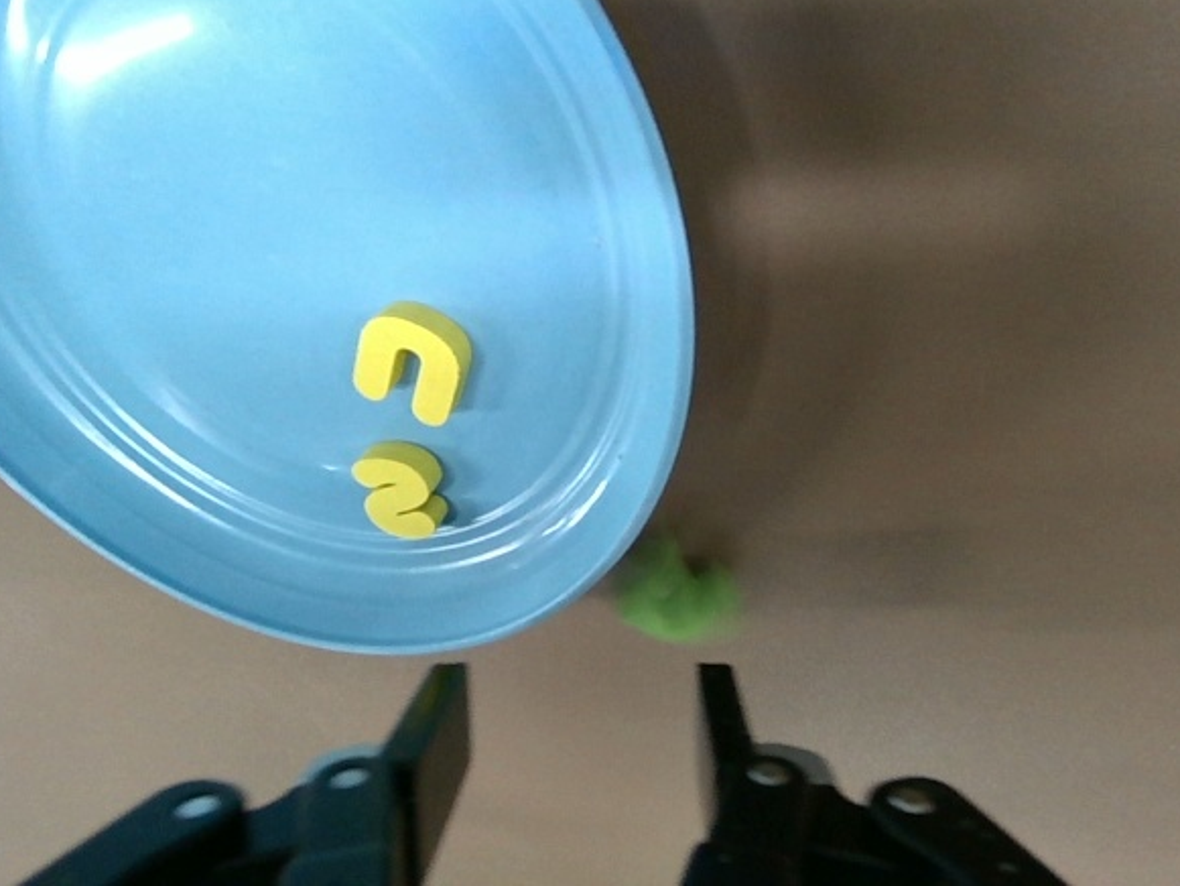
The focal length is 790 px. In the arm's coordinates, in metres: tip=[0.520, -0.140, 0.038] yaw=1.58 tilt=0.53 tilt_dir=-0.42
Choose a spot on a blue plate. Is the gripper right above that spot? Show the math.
Blue plate: pixel (265, 129)
Spot straight below the gripper: (628, 563)
Error right in the picture ≈ -0.072 m
Error up in the picture ≈ 0.105 m
Picture right, in the arm's axes = (cos(yaw), sin(yaw)) = (cos(1.58), sin(1.58)) = (-0.009, 1.000)
Picture up, in the arm's axes = (-sin(yaw), cos(yaw)) = (-1.000, -0.009)
Move = error right × picture right + error up × picture up = -0.072 × (-0.009, 1.000) + 0.105 × (-1.000, -0.009) = (-0.104, -0.073) m
Target = tip + move = (0.520, -0.140) + (-0.104, -0.073) = (0.416, -0.213) m
Length of the move = √((-0.104)² + (-0.073)²) = 0.127 m
Lined up (within 0.02 m)? 0.127 ≥ 0.02, so no
